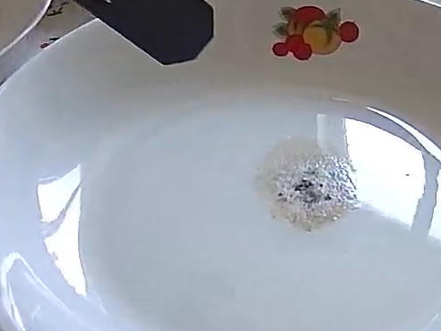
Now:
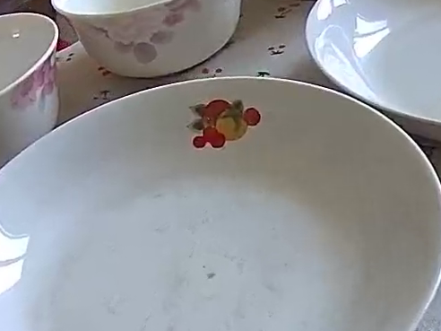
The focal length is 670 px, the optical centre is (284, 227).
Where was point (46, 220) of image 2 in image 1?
out of view
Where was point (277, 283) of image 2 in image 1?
out of view
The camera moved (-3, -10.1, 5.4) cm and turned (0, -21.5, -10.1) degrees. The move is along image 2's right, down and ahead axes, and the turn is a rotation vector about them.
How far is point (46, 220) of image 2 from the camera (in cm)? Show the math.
Match in image 1: out of view, so can't triangulate
Estimated depth ≈ 26.3 cm
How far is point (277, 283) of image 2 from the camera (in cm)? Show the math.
Match in image 1: out of view, so can't triangulate
Estimated depth ≈ 23.4 cm
